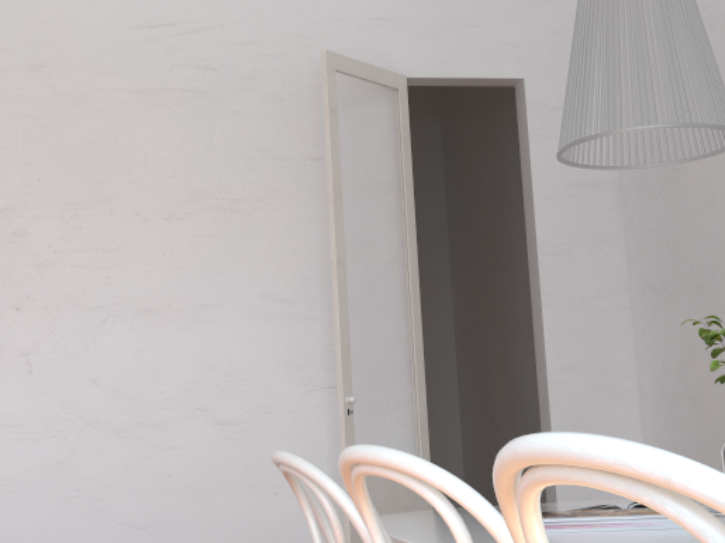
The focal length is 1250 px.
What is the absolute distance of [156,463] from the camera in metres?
4.02

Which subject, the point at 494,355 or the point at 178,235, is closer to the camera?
the point at 178,235

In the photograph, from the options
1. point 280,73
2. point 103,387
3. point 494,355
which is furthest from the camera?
point 494,355

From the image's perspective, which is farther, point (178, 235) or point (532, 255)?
point (532, 255)

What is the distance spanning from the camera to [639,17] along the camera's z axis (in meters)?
2.16

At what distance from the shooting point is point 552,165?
446 centimetres

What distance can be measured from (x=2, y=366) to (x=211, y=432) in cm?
70

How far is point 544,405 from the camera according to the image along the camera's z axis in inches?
172

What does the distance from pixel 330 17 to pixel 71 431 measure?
167 centimetres

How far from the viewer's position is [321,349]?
13.8ft

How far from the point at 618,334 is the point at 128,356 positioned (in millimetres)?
1702

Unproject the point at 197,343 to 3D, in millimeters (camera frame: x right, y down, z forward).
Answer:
(-543, 238, 4105)

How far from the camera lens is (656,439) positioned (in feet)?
14.0

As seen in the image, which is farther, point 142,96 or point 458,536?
point 142,96

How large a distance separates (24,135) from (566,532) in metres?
2.72

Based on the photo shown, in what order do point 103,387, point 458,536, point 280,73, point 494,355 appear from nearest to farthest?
point 458,536
point 103,387
point 280,73
point 494,355

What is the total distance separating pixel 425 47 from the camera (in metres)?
4.43

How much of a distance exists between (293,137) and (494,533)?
10.1ft

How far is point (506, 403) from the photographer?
5.81 metres

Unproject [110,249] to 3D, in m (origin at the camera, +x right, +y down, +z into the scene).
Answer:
(-0.83, -0.07, 4.09)

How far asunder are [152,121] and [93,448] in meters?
1.10

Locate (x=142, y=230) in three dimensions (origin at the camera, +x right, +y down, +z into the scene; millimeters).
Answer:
(-730, -138, 4125)

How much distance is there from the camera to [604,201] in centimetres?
448
